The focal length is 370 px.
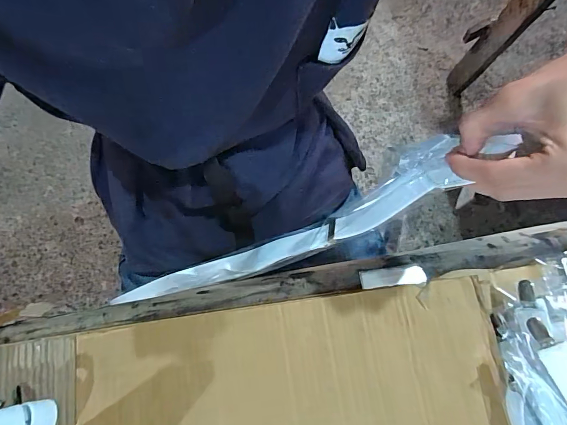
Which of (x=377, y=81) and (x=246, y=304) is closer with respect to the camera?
(x=246, y=304)

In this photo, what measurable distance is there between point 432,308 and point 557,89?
23.1 centimetres

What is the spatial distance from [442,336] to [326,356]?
116 millimetres

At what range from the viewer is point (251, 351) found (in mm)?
374

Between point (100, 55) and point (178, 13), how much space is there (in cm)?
6.1

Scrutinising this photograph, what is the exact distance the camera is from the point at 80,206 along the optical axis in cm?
121.6

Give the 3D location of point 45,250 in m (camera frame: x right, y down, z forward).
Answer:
(-0.746, 0.120, 1.171)

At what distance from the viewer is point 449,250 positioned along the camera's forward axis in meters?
0.422

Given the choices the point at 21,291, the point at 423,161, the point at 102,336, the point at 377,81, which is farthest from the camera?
the point at 377,81

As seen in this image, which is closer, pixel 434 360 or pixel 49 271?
pixel 434 360

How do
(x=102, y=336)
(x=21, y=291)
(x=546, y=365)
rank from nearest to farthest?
(x=546, y=365)
(x=102, y=336)
(x=21, y=291)

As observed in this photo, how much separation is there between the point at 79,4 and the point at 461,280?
1.273 ft

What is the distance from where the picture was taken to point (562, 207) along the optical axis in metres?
1.025

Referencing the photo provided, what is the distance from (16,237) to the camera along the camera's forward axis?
1180 mm

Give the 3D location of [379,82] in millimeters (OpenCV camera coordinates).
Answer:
(344, -467, 1340)

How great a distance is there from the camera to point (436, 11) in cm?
138.9

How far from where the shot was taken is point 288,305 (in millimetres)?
386

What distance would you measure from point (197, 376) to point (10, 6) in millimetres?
324

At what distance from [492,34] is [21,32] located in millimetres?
1171

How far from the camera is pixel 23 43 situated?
224 mm

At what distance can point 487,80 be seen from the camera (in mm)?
1321

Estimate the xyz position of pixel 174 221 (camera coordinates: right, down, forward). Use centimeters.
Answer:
(-13.1, 1.1, 44.7)

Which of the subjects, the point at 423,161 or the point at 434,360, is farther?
the point at 434,360
